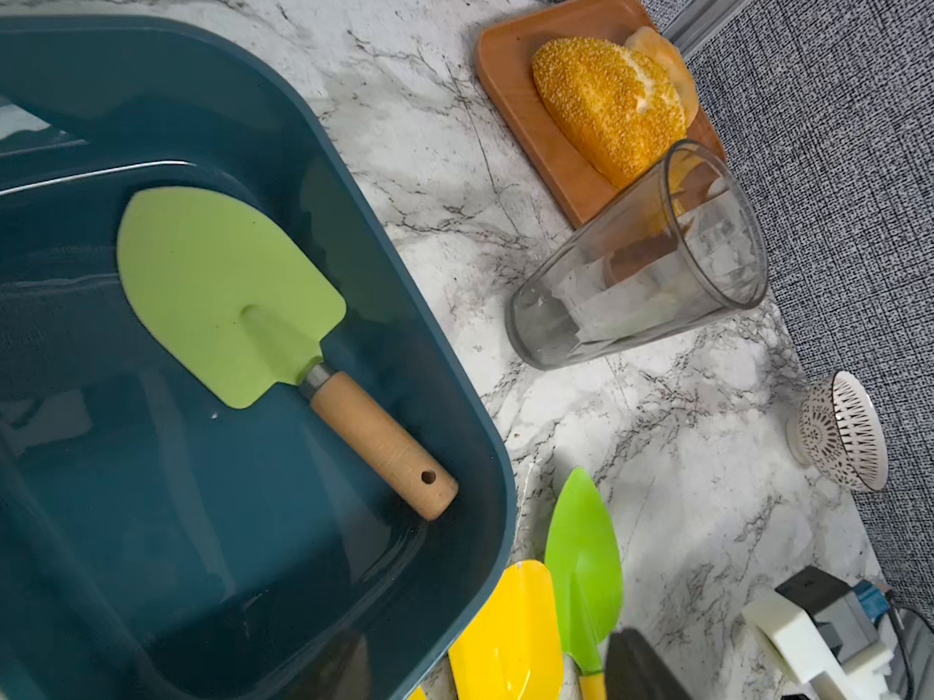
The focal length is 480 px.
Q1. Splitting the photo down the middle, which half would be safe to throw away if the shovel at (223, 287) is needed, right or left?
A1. right

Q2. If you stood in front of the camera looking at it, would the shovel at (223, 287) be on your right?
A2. yes

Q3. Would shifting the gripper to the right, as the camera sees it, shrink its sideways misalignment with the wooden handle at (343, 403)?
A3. no

